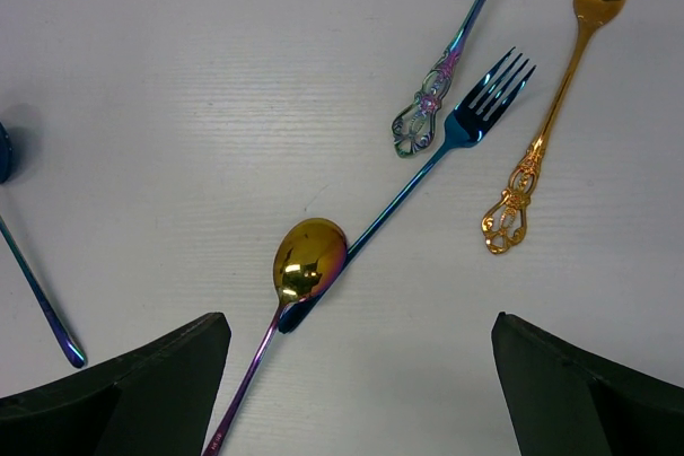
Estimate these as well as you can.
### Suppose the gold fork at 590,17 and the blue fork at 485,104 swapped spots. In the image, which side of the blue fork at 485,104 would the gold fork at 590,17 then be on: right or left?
Left

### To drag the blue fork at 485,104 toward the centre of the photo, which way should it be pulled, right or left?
Left

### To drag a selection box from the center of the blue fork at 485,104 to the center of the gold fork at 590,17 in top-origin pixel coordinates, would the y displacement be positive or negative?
Negative

